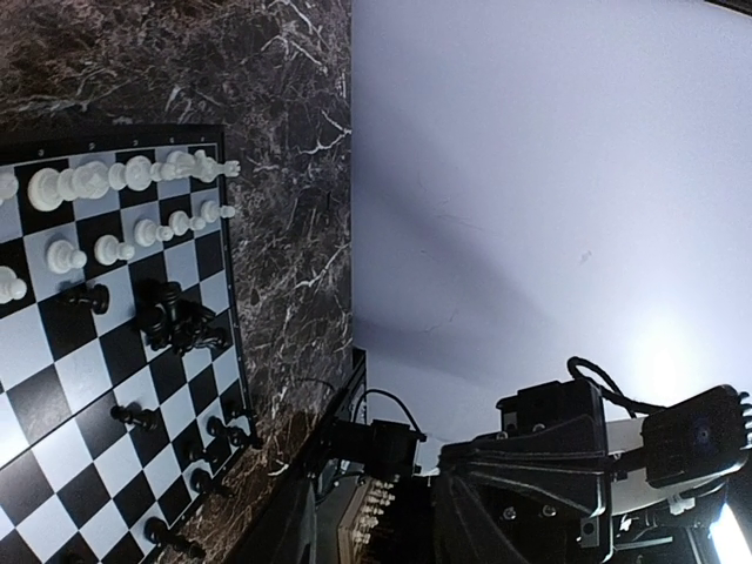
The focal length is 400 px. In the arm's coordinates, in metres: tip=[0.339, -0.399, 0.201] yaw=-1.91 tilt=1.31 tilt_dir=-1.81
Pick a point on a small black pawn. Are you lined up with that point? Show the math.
Small black pawn: at (145, 417)
Spot straight below the gripper: (22, 377)
Gap right in the picture ≈ 0.063 m
Gap up in the picture ≈ -0.059 m
Picture right, in the arm's axes = (cos(yaw), sin(yaw)) = (cos(-1.91), sin(-1.91)) = (-0.333, -0.943)
Picture up, in the arm's axes = (-sin(yaw), cos(yaw)) = (0.943, -0.333)
Move = gap right × picture right + gap up × picture up = 0.063 × (-0.333, -0.943) + (-0.059) × (0.943, -0.333) = (-0.077, -0.040) m
New position = tip + move = (0.339, -0.399) + (-0.077, -0.040) = (0.262, -0.439) m
Length of the move = √((-0.077)² + (-0.040)²) = 0.087 m
Lined up (within 0.02 m)? 0.087 ≥ 0.02, so no
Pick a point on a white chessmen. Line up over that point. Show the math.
White chessmen: at (64, 257)
Spot straight below the gripper: (22, 377)
Gap right in the picture ≈ 0.036 m
Gap up in the picture ≈ 0.048 m
Picture right, in the arm's axes = (cos(yaw), sin(yaw)) = (cos(-1.91), sin(-1.91)) = (-0.333, -0.943)
Picture up, in the arm's axes = (-sin(yaw), cos(yaw)) = (0.943, -0.333)
Move = gap right × picture right + gap up × picture up = 0.036 × (-0.333, -0.943) + 0.048 × (0.943, -0.333) = (0.033, -0.050) m
New position = tip + move = (0.339, -0.399) + (0.033, -0.050) = (0.372, -0.449) m
Length of the move = √(0.033² + (-0.050)²) = 0.060 m
Lined up already (within 0.02 m)? 0.060 ≥ 0.02, so no
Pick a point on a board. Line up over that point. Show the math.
Board: at (85, 476)
Spot straight below the gripper: (22, 377)
Gap right in the picture ≈ 0.012 m
Gap up in the picture ≈ -0.070 m
Picture right, in the arm's axes = (cos(yaw), sin(yaw)) = (cos(-1.91), sin(-1.91)) = (-0.333, -0.943)
Picture up, in the arm's axes = (-sin(yaw), cos(yaw)) = (0.943, -0.333)
Move = gap right × picture right + gap up × picture up = 0.012 × (-0.333, -0.943) + (-0.070) × (0.943, -0.333) = (-0.070, 0.012) m
New position = tip + move = (0.339, -0.399) + (-0.070, 0.012) = (0.269, -0.387) m
Length of the move = √((-0.070)² + 0.012²) = 0.071 m
Lined up already (within 0.02 m)? 0.071 ≥ 0.02, so no
